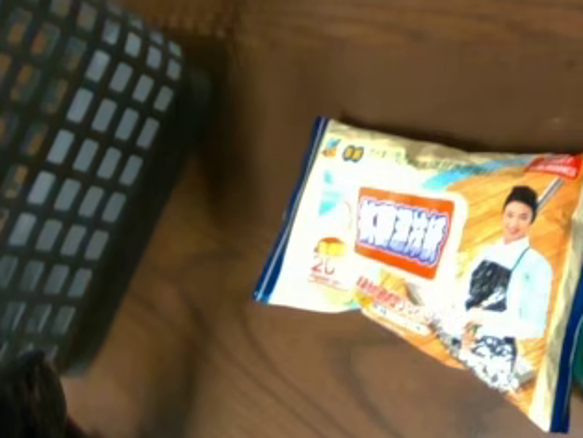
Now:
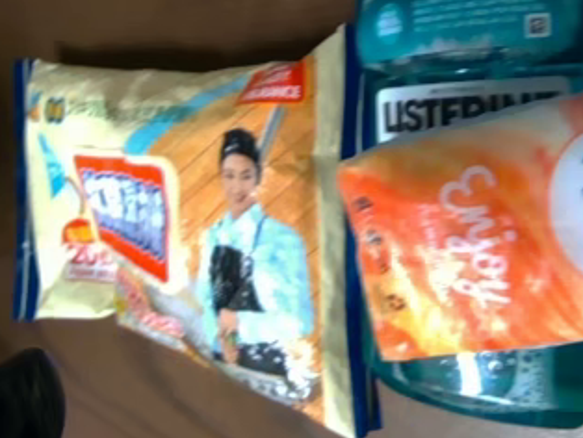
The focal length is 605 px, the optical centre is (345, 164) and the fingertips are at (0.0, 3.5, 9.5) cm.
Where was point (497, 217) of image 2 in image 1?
out of view
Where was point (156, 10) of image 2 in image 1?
[437, 107]
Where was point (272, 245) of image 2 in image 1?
[528, 268]
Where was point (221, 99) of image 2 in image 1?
[511, 167]
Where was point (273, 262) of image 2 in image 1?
[526, 280]
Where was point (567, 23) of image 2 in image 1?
out of view
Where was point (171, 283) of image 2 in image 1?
[437, 280]
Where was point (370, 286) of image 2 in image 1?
out of view
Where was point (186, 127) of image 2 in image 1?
[481, 178]
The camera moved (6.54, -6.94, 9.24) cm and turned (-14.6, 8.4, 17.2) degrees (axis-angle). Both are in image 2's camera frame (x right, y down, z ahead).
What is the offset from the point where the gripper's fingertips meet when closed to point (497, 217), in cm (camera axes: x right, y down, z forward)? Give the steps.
In image 1: out of view, so can't triangulate
Estimated depth ≈ 13.0 cm
Right of the camera = (x - centre x) × depth / focal length = (497 - 345) × 13.0 / 605 = 3.3 cm
Down from the camera = (y - centre y) × depth / focal length = (217 - 164) × 13.0 / 605 = 1.1 cm
From the fingertips = (right, down, depth) - fingertips = (3.3, 1.1, 13.0) - (0.0, 3.5, 9.5) = (3.3, -2.4, 3.5) cm
Is that point where the fingertips would close? no
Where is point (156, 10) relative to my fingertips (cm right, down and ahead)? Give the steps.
In image 1: (437, 107)
Lens distortion: small
Corrected for the turn = (437, 107) rotated by (14.6, -8.4, -17.2) degrees = (305, -66)
Disparity in x = 305 - 156 = 149 px
Pixels from centre = 305 - 345 = -40 px
Depth = (focal length × move right - pixels from centre × move ahead) / disparity = (605 × 6.54 - (-40) × 9.24) / 149 = (3956.7 - (-369.6)) / 149 = 4326.3 / 149 = 29.0 cm
Right of the camera = (x - centre x) × depth / focal length = (156 - 345) × 29.0 / 605 = -9.1 cm
Down from the camera = (y - centre y) × depth / focal length = (10 - 164) × 29.0 / 605 = -7.4 cm
From the fingertips = (right, down, depth) - fingertips = (-9.1, -7.4, 29.0) - (0.0, 3.5, 9.5) = (-9.1, -10.9, 19.5) cm
Is that point where the fingertips would close? no
